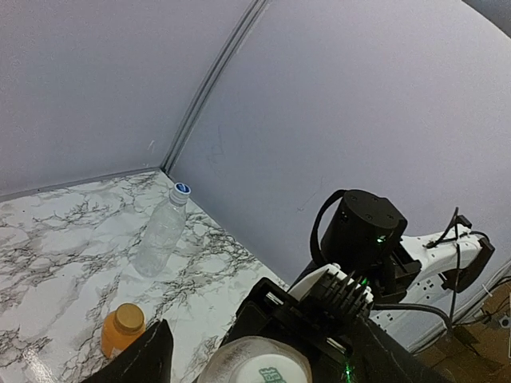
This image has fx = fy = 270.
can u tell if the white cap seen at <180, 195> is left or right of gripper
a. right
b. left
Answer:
b
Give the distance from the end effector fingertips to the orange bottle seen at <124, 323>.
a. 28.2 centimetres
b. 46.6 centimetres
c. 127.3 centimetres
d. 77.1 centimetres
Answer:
a
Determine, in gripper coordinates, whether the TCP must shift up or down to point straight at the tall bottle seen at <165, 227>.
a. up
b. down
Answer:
b
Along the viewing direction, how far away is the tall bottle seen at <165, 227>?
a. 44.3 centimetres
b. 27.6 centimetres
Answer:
a
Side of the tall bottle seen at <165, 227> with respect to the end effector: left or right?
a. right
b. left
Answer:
b
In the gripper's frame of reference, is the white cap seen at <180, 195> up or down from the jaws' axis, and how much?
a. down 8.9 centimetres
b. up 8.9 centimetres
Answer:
a
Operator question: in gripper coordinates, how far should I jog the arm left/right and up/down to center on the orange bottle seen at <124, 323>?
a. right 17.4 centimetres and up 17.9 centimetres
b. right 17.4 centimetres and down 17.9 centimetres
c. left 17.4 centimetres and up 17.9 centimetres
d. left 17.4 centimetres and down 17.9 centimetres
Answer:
d
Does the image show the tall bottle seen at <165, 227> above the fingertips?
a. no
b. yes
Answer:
b
